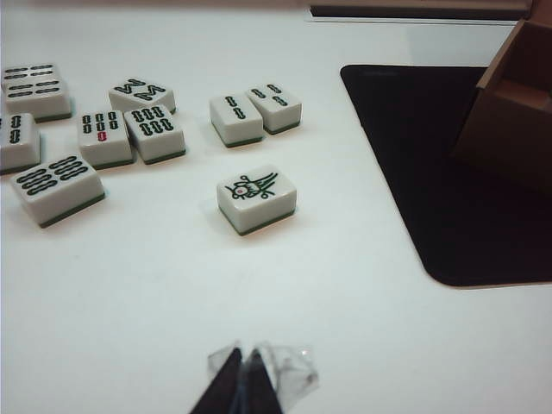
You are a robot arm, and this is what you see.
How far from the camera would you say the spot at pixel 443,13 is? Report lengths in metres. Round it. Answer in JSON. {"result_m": 0.60}
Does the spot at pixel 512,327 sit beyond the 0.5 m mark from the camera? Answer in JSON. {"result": false}
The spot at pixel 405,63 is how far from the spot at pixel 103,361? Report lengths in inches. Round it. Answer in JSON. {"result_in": 17}
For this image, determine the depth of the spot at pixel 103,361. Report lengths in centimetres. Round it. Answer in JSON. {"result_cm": 19}
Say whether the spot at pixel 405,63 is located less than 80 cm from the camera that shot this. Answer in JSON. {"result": true}
